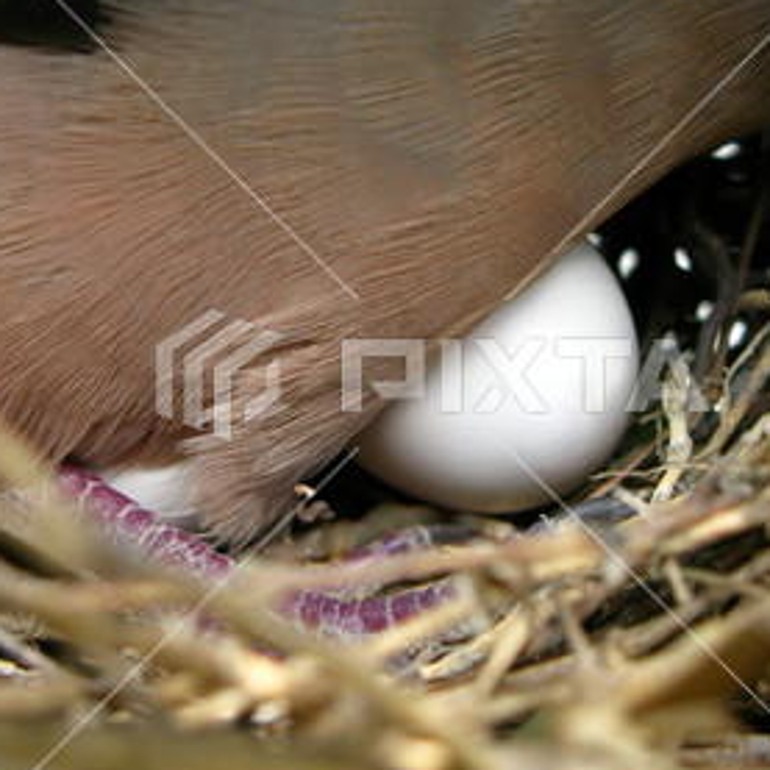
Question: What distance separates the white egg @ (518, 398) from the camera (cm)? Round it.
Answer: 19 cm

